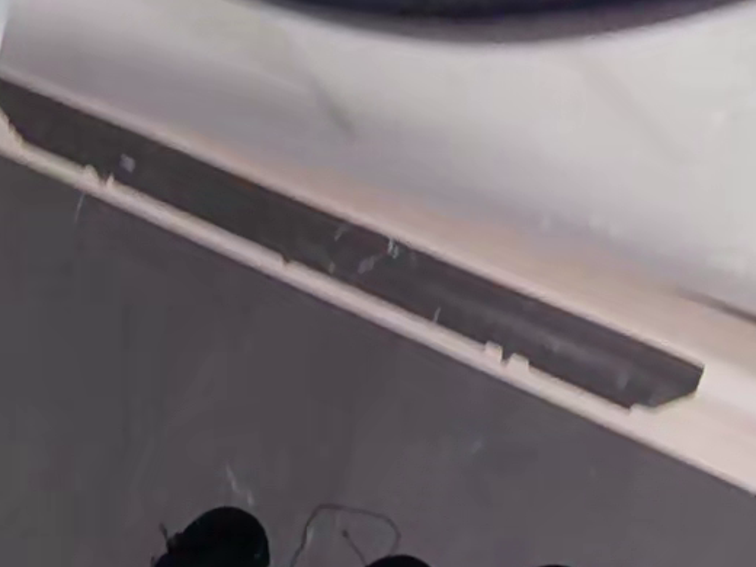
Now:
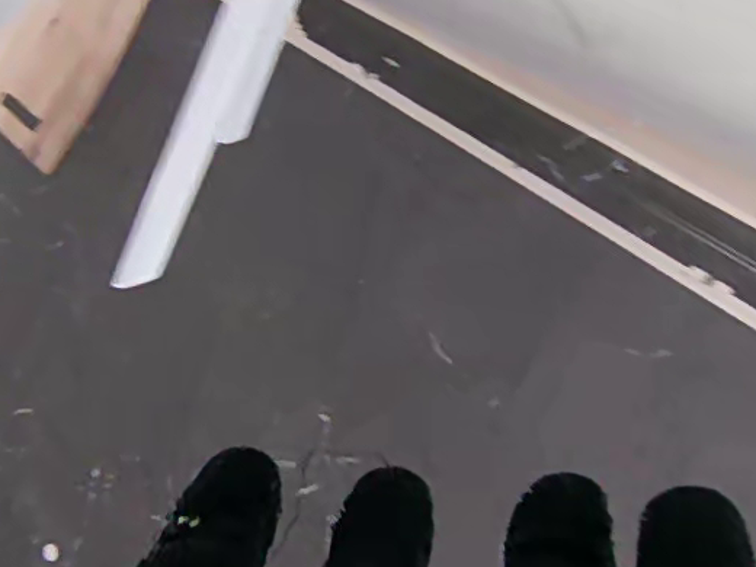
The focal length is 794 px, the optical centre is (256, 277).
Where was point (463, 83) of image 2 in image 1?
[210, 176]
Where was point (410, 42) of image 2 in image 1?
[144, 137]
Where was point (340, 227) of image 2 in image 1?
[100, 356]
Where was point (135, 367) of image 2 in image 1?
out of view
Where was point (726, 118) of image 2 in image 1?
[502, 193]
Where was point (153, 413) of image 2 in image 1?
out of view
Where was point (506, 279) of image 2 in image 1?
[296, 388]
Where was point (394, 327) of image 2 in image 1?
[182, 465]
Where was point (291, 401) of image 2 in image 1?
out of view
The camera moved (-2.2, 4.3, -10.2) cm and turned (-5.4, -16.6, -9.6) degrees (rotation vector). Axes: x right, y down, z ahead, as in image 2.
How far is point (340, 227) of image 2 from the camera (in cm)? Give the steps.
Same point in image 1: (100, 356)
Lens distortion: small
Corrected for the turn = (100, 356) rotated by (5.4, 16.6, 9.6) degrees = (327, 273)
Shift in y = 273 - 227 = 46 px
Pixels from centre = 273 - 277 = -4 px
Depth = (focal length × move down - pixels from centre × move ahead) / shift = (794 × 4.3 - (-4) × (-10.2)) / 46 = (3414.2 - 40.8) / 46 = 3373.4 / 46 = 73.3 cm
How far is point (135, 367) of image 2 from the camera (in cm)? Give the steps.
Same point in image 1: out of view, so can't triangulate
Estimated depth ≈ 83.7 cm
